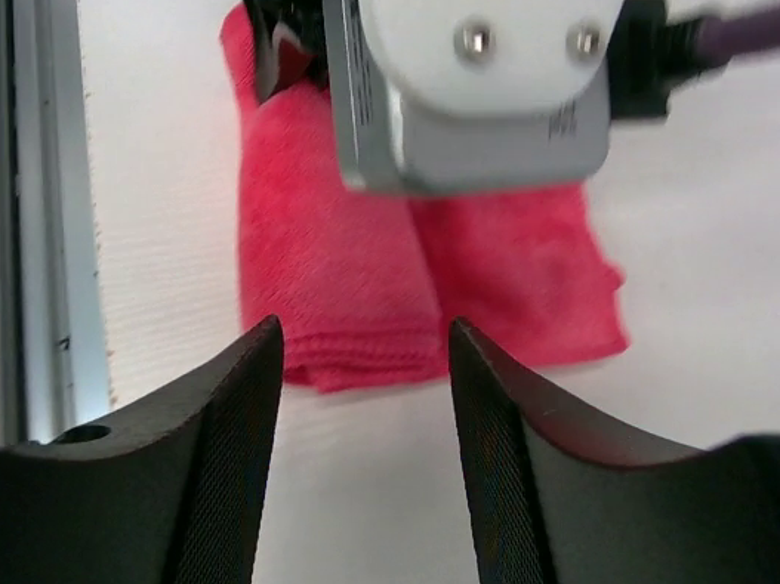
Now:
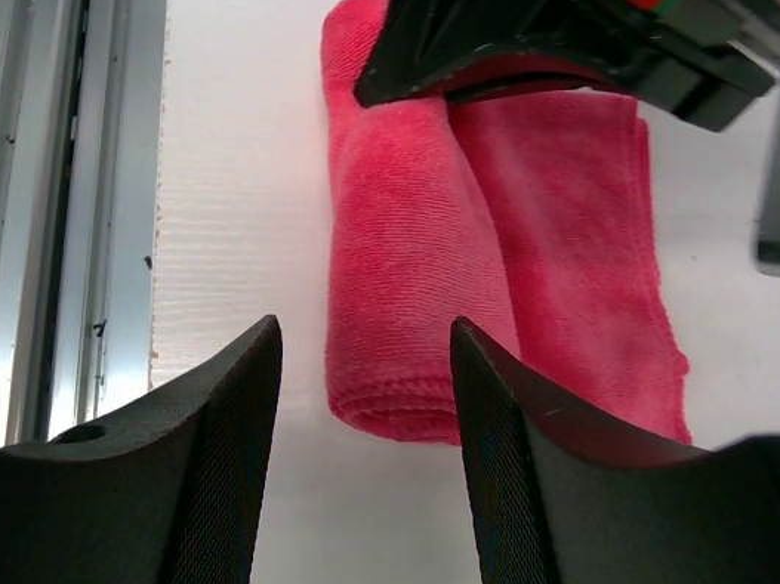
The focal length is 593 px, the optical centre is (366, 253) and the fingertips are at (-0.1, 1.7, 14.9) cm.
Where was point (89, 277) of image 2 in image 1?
[49, 299]
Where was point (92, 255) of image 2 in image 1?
[49, 278]
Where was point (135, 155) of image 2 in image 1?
[73, 183]
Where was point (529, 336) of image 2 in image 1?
[455, 276]
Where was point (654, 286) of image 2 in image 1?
[583, 210]
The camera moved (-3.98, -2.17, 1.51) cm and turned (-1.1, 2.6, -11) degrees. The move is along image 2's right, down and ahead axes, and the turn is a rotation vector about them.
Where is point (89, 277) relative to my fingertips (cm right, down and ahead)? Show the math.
Same point in image 1: (49, 299)
Lens distortion: small
With the camera's turn undone = (49, 299) rotated by (1.1, -2.6, 11) degrees = (12, 223)
Parallax in x = 12 - 89 = -77 px
Pixels from centre = 12 - 366 = -354 px
Depth = (focal length * move right - pixels from centre * move ahead) / parallax = (593 * (-3.98) - (-354) * 1.51) / (-77) = (-2360.14 - (-534.54)) / (-77) = -1825.6 / (-77) = 23.7 cm
Right of the camera = (x - centre x) * depth / focal length = (89 - 366) * 23.7 / 593 = -11.1 cm
Down from the camera = (y - centre y) * depth / focal length = (277 - 253) * 23.7 / 593 = 1.0 cm
From the fingertips = (right, down, depth) - fingertips = (-11.1, 1.0, 23.7) - (-0.1, 1.7, 14.9) = (-11.0, -0.7, 8.8) cm
Between the fingers? no
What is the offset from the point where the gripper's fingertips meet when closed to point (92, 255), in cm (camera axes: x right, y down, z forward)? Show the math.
Same point in image 1: (49, 278)
Lens distortion: small
With the camera's turn undone = (49, 278) rotated by (1.1, -2.6, 11) degrees = (16, 202)
Parallax in x = 16 - 92 = -76 px
Pixels from centre = 16 - 366 = -350 px
Depth = (focal length * move right - pixels from centre * move ahead) / parallax = (593 * (-3.98) - (-350) * 1.51) / (-76) = (-2360.14 - (-528.5)) / (-76) = -1831.64 / (-76) = 24.1 cm
Right of the camera = (x - centre x) * depth / focal length = (92 - 366) * 24.1 / 593 = -11.1 cm
Down from the camera = (y - centre y) * depth / focal length = (255 - 253) * 24.1 / 593 = 0.1 cm
From the fingertips = (right, down, depth) - fingertips = (-11.1, 0.1, 24.1) - (-0.1, 1.7, 14.9) = (-11.0, -1.6, 9.2) cm
Between the fingers? no
